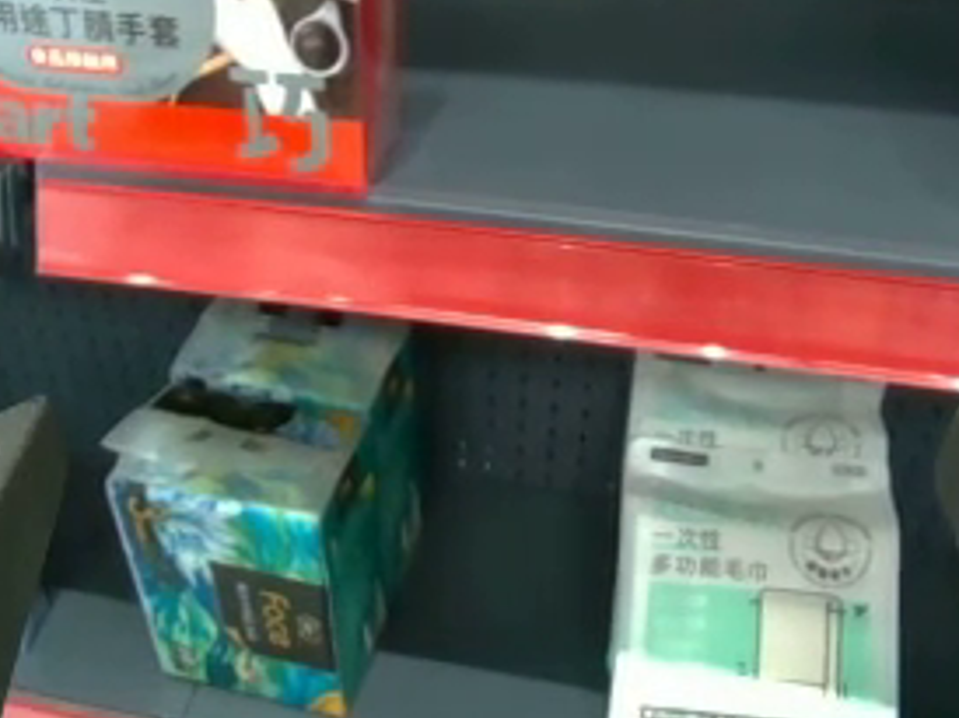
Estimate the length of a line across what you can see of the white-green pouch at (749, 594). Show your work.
True size: about 16.4 cm
Endpoints: (619, 586), (895, 603)
Size in pixels = sqrt((895 - 619)^2 + (603 - 586)^2) = 277 px
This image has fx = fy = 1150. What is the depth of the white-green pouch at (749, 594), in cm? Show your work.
Depth = focal length * true size / size in pixels = 1150 * 16.4 / 277 = 68.1 cm
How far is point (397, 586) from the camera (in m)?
0.791
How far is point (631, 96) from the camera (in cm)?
51.9
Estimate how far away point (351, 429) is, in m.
0.650
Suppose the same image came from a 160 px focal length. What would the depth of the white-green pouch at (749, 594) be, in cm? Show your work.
Depth = focal length * true size / size in pixels = 160 * 16.4 / 277 = 9.5 cm
